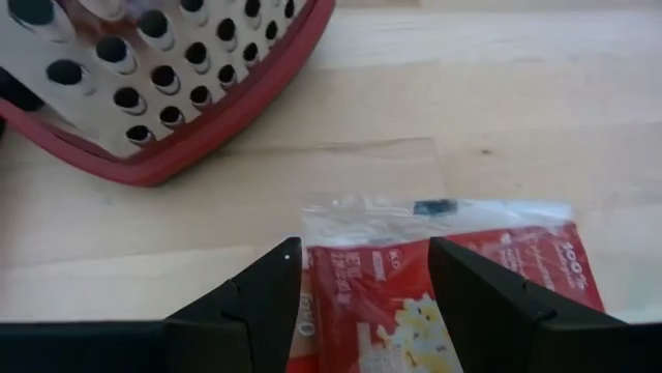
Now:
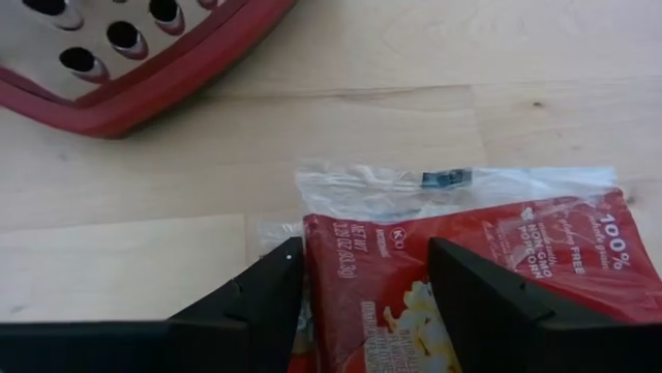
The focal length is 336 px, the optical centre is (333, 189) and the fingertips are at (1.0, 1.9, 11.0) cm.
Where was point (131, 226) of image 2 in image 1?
[161, 257]
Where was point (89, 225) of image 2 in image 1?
[127, 256]
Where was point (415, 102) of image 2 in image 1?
[388, 151]
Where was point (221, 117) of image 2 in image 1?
[234, 168]
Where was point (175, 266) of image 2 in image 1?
[195, 290]
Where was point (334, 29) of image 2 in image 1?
[324, 95]
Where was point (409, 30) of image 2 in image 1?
[383, 95]
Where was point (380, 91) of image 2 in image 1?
[359, 144]
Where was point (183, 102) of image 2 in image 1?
[204, 156]
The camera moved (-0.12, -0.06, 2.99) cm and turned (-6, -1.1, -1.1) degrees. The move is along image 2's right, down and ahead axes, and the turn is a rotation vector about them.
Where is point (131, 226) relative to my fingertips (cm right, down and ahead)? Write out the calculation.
Match in image 1: (161, 257)
Lens distortion: small
Corrected for the turn = (161, 257) rotated by (6, 1.1, 1.1) degrees = (171, 217)
Parallax in x = 171 - 131 = 40 px
Pixels from centre = 171 - 333 = -162 px
Depth = (focal length · move right - pixels from centre · move ahead) / parallax = (336 · (-0.12) - (-162) · 2.99) / 40 = (-40.32 - (-484.38)) / 40 = 444.06 / 40 = 11.1 cm
Right of the camera = (x - centre x) · depth / focal length = (131 - 333) · 11.1 / 336 = -6.7 cm
Down from the camera = (y - centre y) · depth / focal length = (226 - 189) · 11.1 / 336 = 1.2 cm
Offset = (right, down, depth) - fingertips = (-6.7, 1.2, 11.1) - (1.0, 1.9, 11.0) = (-7.7, -0.7, 0.1) cm
If I closed now, would that point be between the fingertips? no
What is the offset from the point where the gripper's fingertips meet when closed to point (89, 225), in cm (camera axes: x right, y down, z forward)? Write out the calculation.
Match in image 1: (127, 256)
Lens distortion: small
Corrected for the turn = (127, 256) rotated by (6, 1.1, 1.1) degrees = (138, 216)
Parallax in x = 138 - 89 = 49 px
Pixels from centre = 138 - 333 = -195 px
Depth = (focal length · move right - pixels from centre · move ahead) / parallax = (336 · (-0.12) - (-195) · 2.99) / 49 = (-40.32 - (-583.05)) / 49 = 542.73 / 49 = 11.1 cm
Right of the camera = (x - centre x) · depth / focal length = (89 - 333) · 11.1 / 336 = -8.1 cm
Down from the camera = (y - centre y) · depth / focal length = (225 - 189) · 11.1 / 336 = 1.2 cm
Offset = (right, down, depth) - fingertips = (-8.1, 1.2, 11.1) - (1.0, 1.9, 11.0) = (-9.1, -0.7, 0.1) cm
If I closed now, would that point be between the fingertips? no
